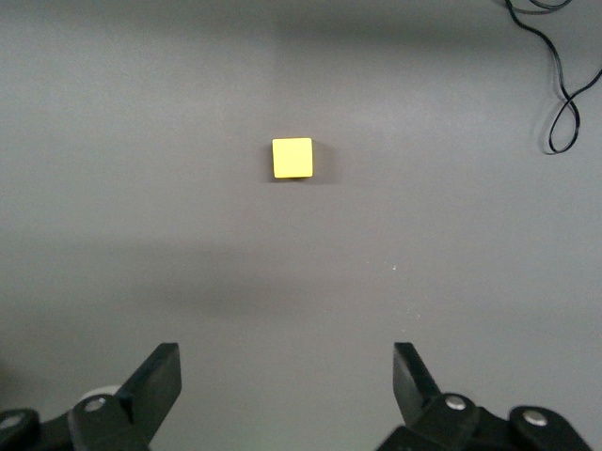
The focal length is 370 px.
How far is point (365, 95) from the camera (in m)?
0.505
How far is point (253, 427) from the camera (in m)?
0.616
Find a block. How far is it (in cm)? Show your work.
Location: (293, 152)
Edges: (293, 138), (293, 177)
Apparent span = 177 - 138 = 39 px
True span ≈ 5.0 cm
Distance = focal length * true span / apparent span = 370 * 5.0 / 39 = 47.4 cm
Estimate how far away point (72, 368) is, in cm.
60.5
